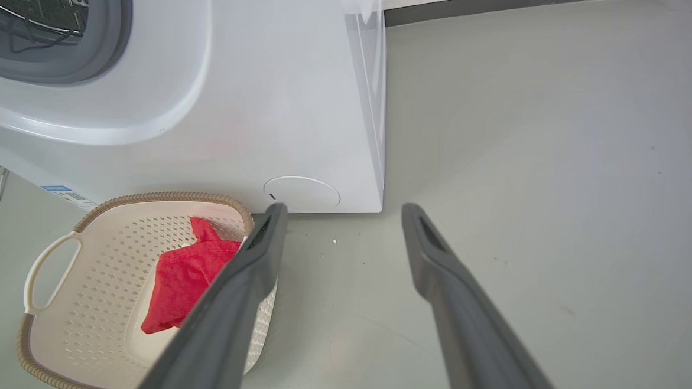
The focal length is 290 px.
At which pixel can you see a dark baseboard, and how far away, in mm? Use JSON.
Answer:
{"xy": [524, 0], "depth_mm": 694}

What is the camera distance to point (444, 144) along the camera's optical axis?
547mm

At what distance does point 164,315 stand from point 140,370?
12.5 centimetres

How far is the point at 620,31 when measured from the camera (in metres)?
0.603

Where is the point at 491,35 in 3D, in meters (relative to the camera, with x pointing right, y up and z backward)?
(0.346, 0.379, -0.682)

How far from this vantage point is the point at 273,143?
33.3cm

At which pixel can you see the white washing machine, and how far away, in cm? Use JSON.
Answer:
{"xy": [270, 92], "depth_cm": 26.9}

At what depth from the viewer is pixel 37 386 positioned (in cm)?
44.6

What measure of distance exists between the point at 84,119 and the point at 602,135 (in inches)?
31.05

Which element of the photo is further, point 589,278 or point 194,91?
point 589,278

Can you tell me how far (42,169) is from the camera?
1.420 ft

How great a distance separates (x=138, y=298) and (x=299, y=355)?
312 millimetres

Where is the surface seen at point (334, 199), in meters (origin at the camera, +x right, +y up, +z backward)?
(-0.018, -0.006, -0.436)

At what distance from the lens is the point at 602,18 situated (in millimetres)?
636

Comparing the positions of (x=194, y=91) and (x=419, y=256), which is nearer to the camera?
(x=419, y=256)

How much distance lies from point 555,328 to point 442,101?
445mm

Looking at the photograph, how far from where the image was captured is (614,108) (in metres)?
0.511

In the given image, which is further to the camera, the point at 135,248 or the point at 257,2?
the point at 135,248

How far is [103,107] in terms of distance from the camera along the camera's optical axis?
329 mm

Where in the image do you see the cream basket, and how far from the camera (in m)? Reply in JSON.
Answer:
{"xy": [70, 316], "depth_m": 0.382}
